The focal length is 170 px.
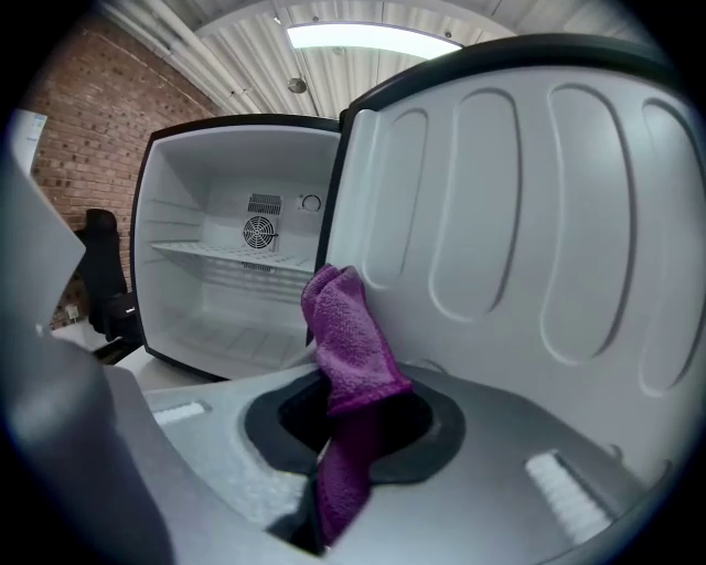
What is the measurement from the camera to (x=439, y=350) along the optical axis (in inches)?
3.39

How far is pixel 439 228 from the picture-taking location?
0.289 feet

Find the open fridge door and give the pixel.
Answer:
[517,222]

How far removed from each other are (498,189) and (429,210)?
0.040 m

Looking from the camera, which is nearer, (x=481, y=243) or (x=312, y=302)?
(x=481, y=243)

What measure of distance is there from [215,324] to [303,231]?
0.338 m

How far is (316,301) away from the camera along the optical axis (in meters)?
0.107

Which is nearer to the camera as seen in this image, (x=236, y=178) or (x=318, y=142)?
(x=318, y=142)

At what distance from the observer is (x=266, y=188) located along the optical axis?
0.348 meters

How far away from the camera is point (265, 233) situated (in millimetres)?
366

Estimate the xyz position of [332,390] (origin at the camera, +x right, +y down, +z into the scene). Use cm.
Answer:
(-1.3, 5.4, 7.4)

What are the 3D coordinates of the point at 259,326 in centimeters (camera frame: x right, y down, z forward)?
(-26.9, 12.1, 40.6)

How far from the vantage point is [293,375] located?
7.7 centimetres

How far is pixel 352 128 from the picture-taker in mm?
117

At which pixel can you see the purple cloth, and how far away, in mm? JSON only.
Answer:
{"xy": [348, 332], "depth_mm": 90}

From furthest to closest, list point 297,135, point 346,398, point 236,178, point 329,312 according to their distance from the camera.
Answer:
point 236,178, point 297,135, point 329,312, point 346,398

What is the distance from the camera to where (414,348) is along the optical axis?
9.8 centimetres

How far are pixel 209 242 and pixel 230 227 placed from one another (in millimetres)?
76

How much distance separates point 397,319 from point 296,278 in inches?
14.23
